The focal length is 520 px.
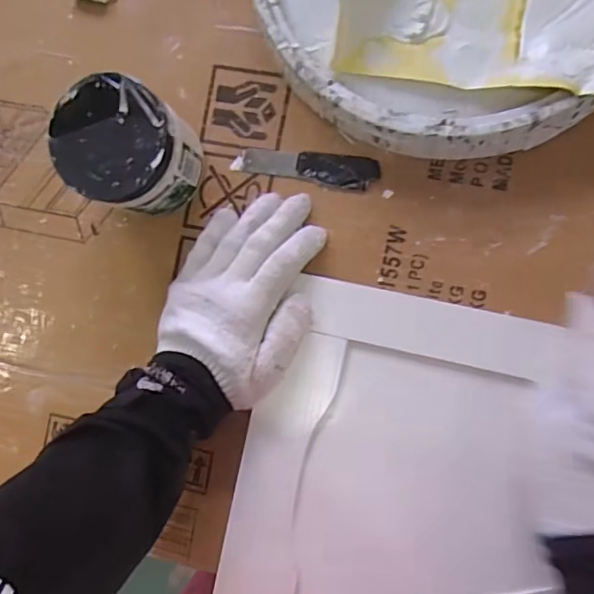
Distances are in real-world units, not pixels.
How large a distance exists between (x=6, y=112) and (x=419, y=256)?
0.350 m

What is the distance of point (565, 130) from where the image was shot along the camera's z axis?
1.189 feet

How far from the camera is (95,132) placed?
0.337 meters

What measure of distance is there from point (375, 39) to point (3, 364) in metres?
0.385

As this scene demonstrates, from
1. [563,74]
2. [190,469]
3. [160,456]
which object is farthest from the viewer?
[190,469]

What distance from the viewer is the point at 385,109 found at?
13.95 inches

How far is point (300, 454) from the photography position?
0.380m

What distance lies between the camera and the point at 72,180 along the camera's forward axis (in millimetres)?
339

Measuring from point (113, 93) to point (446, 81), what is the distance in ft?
0.721

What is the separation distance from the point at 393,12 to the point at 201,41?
0.482 feet

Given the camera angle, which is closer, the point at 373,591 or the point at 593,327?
the point at 593,327

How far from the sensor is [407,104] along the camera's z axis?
356mm

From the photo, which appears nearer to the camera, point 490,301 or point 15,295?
point 490,301

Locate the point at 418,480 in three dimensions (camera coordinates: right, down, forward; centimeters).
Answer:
(8.5, 12.9, 36.3)

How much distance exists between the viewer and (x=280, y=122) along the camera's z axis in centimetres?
39.3

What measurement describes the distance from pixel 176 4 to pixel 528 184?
298 millimetres

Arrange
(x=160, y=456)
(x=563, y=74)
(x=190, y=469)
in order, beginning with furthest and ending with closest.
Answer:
(x=190, y=469), (x=563, y=74), (x=160, y=456)

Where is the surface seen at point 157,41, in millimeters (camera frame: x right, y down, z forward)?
(-108, -199, 403)

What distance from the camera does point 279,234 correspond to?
1.211 ft

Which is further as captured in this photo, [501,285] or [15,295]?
[15,295]

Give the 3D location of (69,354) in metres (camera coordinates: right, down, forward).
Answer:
(-0.185, 0.047, 0.420)

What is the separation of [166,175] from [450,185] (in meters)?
0.201

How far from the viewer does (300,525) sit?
379 millimetres
